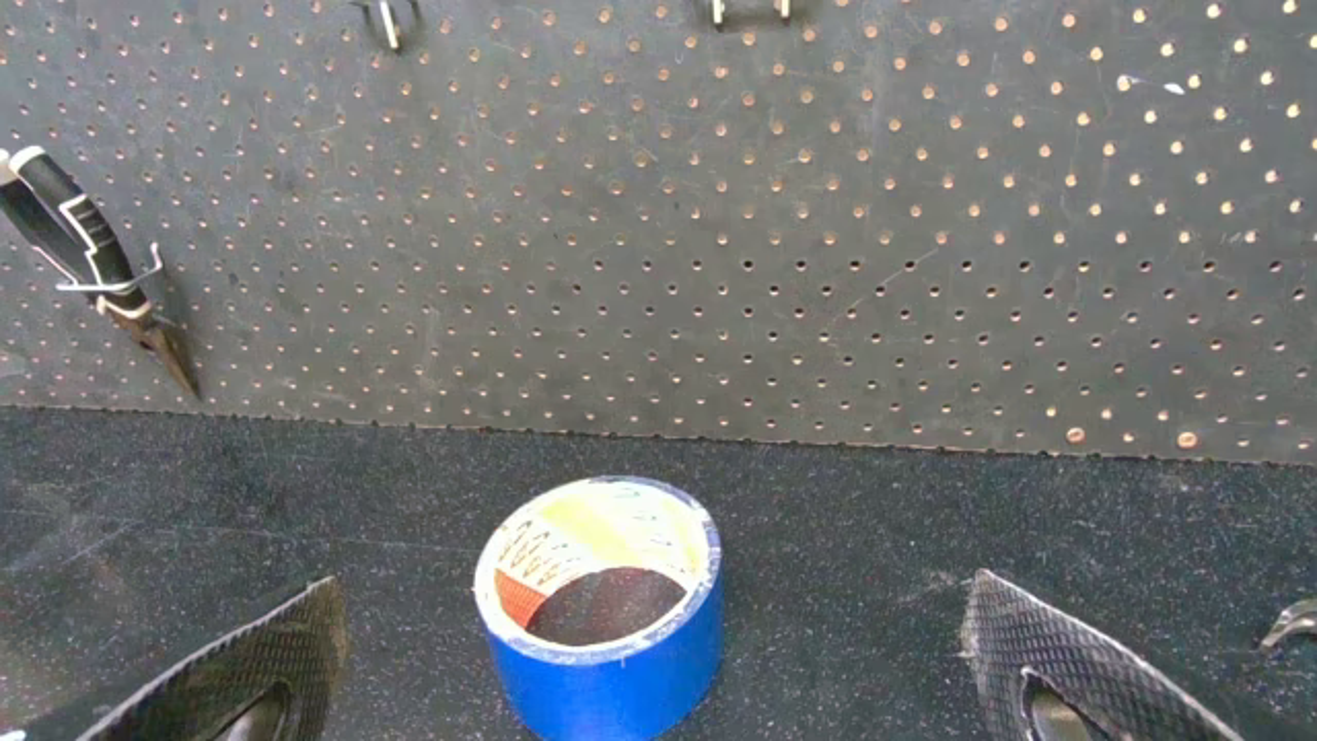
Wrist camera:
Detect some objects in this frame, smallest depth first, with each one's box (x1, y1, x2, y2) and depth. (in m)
blue tape roll: [475, 478, 722, 739]; 0.222 m
black pegboard: [0, 0, 1317, 461]; 0.302 m
black-handled pliers: [0, 146, 198, 395]; 0.336 m

